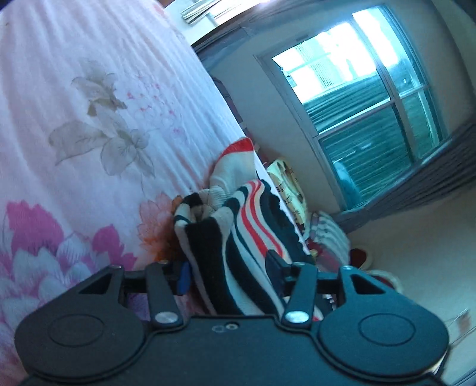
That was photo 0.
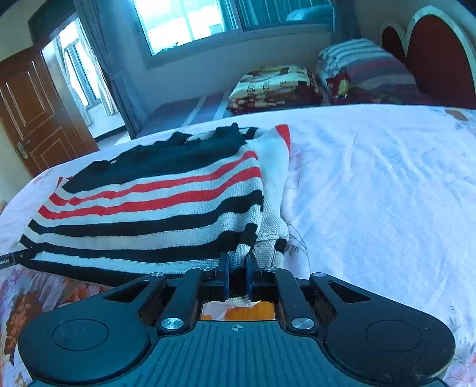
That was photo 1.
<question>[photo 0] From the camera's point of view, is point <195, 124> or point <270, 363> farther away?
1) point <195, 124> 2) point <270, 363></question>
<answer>1) point <195, 124></answer>
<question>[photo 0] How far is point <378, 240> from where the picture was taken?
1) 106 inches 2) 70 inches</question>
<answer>2) 70 inches</answer>
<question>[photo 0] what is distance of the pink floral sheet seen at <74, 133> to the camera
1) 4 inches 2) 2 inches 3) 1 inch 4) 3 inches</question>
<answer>1) 4 inches</answer>
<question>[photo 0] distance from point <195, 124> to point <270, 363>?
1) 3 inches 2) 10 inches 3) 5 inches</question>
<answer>2) 10 inches</answer>
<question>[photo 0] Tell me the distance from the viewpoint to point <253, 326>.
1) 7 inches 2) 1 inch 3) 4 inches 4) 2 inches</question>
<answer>4) 2 inches</answer>
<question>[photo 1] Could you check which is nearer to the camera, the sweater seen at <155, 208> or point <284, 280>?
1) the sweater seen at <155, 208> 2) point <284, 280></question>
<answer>2) point <284, 280></answer>
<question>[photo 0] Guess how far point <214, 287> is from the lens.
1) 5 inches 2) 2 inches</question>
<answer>1) 5 inches</answer>
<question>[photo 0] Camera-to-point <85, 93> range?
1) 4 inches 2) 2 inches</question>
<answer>1) 4 inches</answer>
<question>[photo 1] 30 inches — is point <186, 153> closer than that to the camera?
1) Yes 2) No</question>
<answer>1) Yes</answer>
